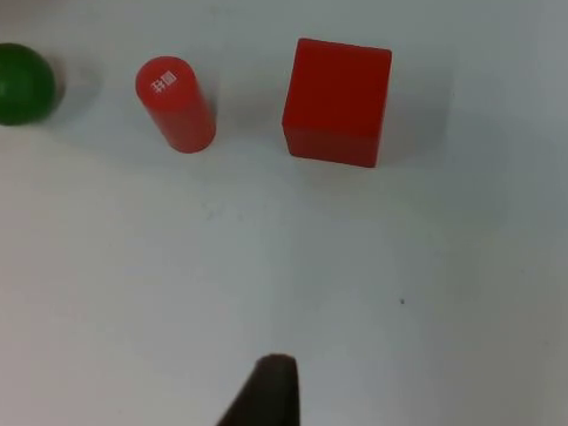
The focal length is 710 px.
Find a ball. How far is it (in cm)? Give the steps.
Position in the image: (9, 85)
Edge pixels: (12, 44), (12, 126)
Apparent size = 126 - 44 = 82 px
Physical size ~ 4.3 cm
Distance = focal length * physical size / apparent size = 710 * 4.3 / 82 = 37.2 cm
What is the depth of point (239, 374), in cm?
36.1
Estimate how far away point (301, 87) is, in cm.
34.9
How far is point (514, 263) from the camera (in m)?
0.372
